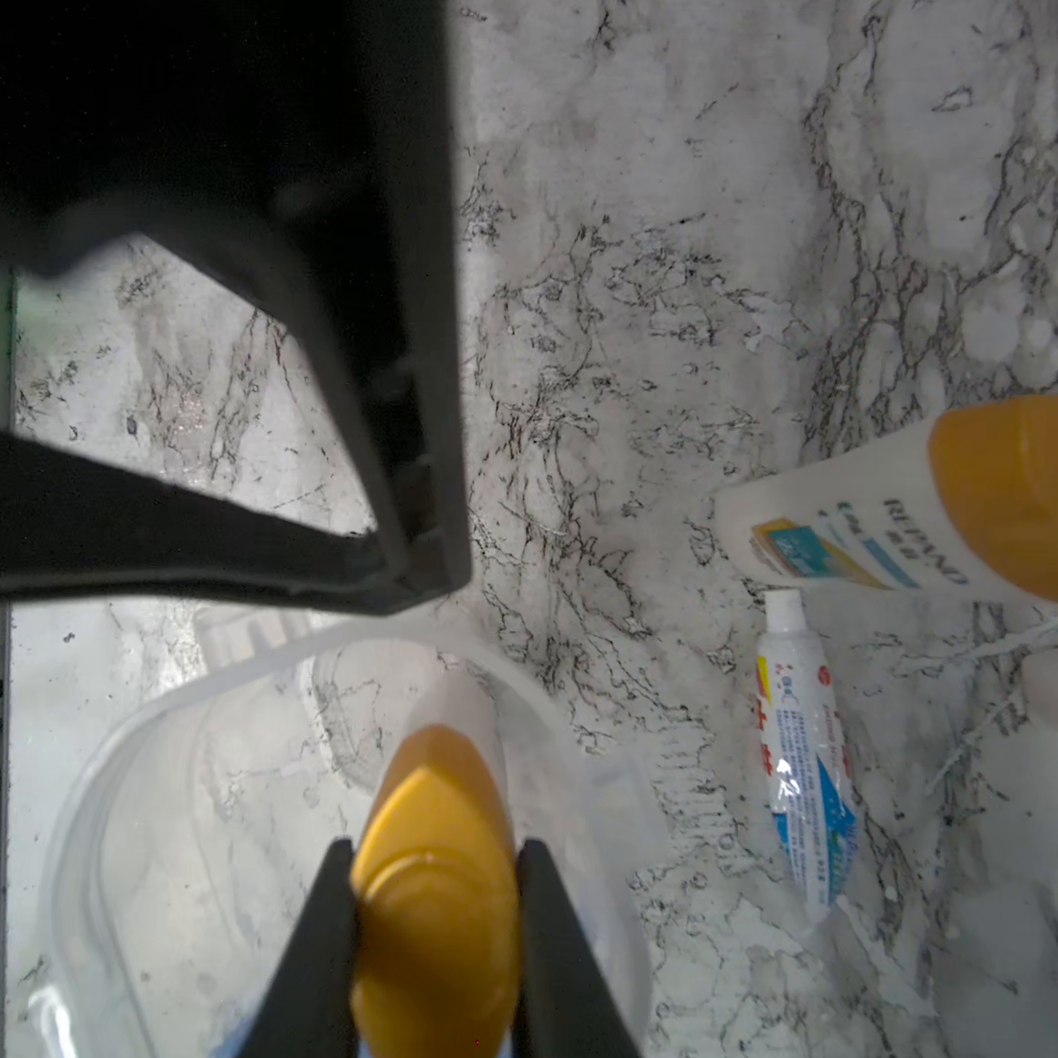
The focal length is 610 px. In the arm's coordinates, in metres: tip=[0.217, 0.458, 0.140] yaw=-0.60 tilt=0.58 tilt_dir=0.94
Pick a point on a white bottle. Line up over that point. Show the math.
White bottle: pixel (432, 913)
Going straight down, the gripper lands at: (442, 882)
Offset right in the image ~ -0.002 m
Offset up in the image ~ 0.002 m
Image right, in the arm's axes = (cos(yaw), sin(yaw)) = (cos(-0.60), sin(-0.60)) = (0.825, -0.565)
Image up, in the arm's axes = (-sin(yaw), cos(yaw)) = (0.565, 0.825)
Move = offset right * image right + offset up * image up = -0.002 * (0.825, -0.565) + 0.002 * (0.565, 0.825) = (-0.001, 0.003) m
Goal = tip + move = (0.217, 0.458) + (-0.001, 0.003) = (0.216, 0.461) m
Distance to move = sqrt((-0.001)**2 + 0.003**2) = 0.003 m
Lined up to begin with (within 0.02 m)? 0.003 < 0.02, so yes
